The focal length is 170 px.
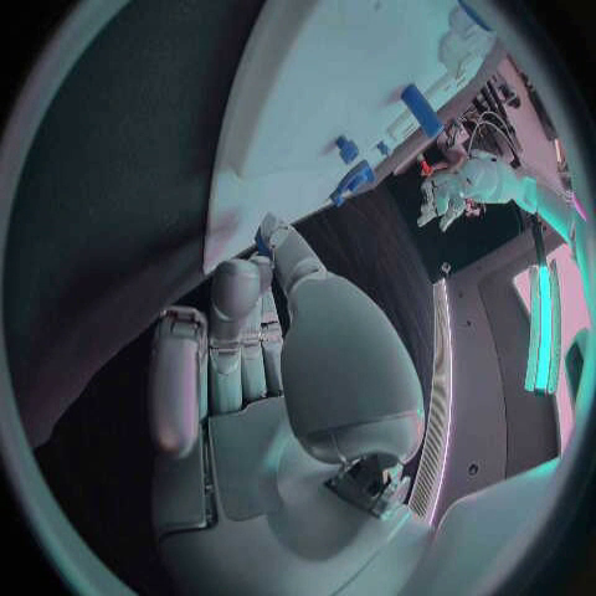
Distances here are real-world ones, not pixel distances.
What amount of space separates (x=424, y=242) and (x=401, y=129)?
2840 millimetres

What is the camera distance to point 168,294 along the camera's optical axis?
0.445 feet

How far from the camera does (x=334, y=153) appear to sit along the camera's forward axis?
0.379 feet

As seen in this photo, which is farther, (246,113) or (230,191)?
(230,191)

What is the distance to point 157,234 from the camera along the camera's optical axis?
0.076m

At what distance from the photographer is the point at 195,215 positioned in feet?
0.306

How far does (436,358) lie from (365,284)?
1.355 metres

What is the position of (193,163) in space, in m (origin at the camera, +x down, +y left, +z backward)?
(-0.052, 0.049, -0.063)

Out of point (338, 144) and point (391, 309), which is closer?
point (338, 144)

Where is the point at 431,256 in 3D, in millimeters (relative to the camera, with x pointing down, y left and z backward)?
(-548, -2261, -2167)

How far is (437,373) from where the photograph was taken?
4.276 feet

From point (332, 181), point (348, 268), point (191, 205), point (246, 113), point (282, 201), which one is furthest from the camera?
point (348, 268)

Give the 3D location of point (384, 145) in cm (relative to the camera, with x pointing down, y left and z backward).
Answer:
(-18.1, -13.5, -18.8)

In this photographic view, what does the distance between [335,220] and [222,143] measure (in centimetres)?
105.5

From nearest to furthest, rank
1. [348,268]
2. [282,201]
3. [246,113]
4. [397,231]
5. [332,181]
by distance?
[246,113] → [282,201] → [332,181] → [348,268] → [397,231]

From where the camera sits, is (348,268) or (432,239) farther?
(432,239)

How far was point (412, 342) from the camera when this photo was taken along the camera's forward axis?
1211 millimetres

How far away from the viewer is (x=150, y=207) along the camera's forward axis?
61 millimetres

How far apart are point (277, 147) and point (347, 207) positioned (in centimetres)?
125.2

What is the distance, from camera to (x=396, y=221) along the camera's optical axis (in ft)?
6.043

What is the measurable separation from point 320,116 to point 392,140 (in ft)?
0.873

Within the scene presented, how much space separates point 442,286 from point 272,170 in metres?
3.171

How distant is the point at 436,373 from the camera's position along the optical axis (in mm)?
1312
